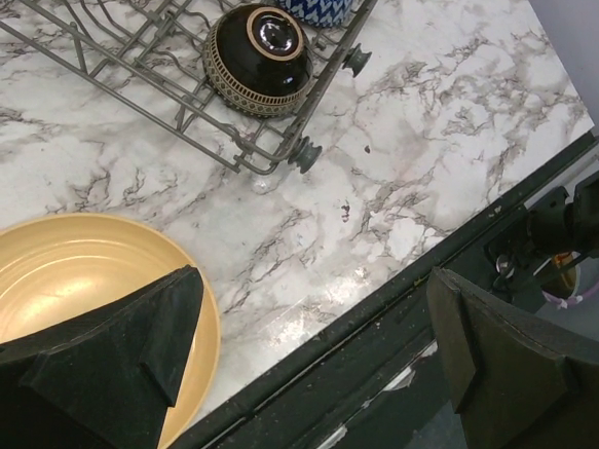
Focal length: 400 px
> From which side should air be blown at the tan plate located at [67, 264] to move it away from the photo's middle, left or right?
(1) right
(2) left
(1) right
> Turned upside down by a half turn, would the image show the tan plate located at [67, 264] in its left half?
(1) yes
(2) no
(2) no
